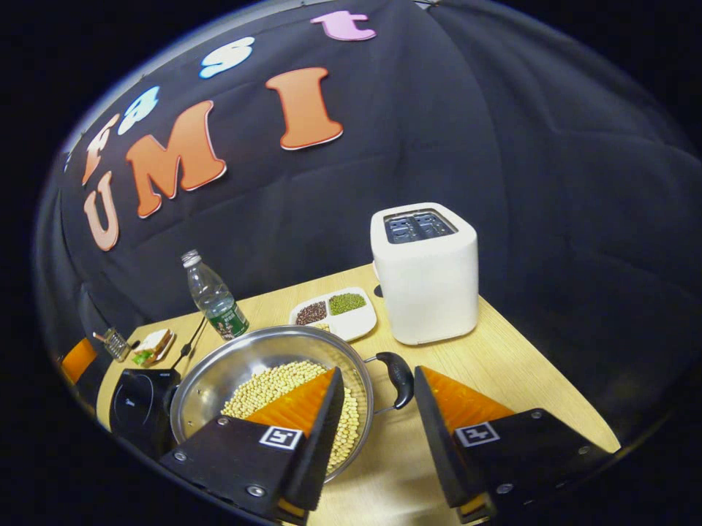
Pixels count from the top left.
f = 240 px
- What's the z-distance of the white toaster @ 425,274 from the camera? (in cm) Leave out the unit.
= 23.3
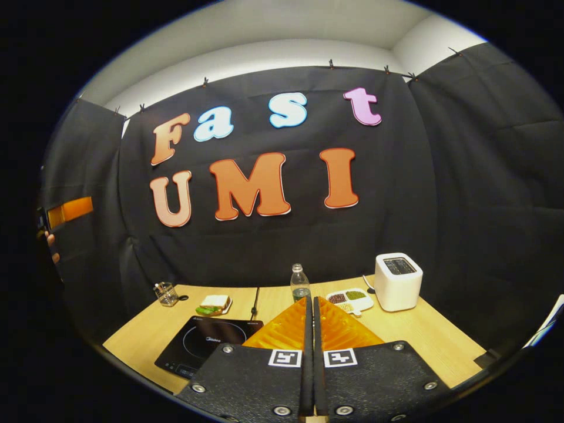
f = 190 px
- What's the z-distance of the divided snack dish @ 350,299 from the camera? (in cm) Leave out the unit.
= 55.7
